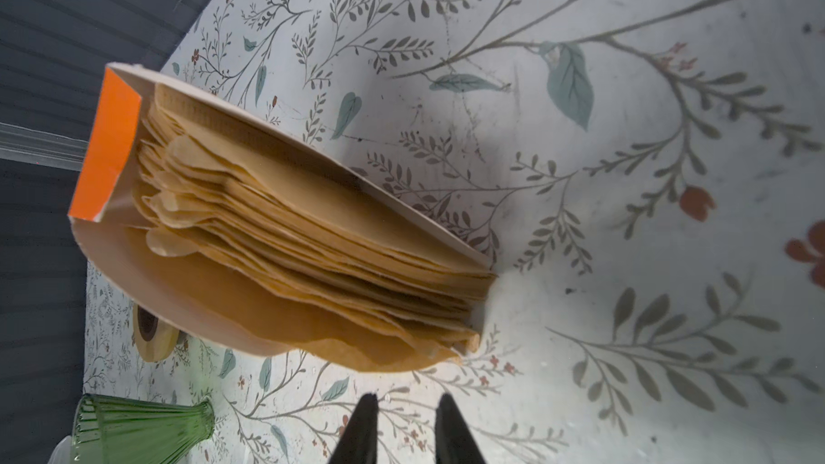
Input: Quick sanity check: is the green dripper near column 132, row 437 closer than 11 cm to the end effector tips? Yes or no?
Output: no
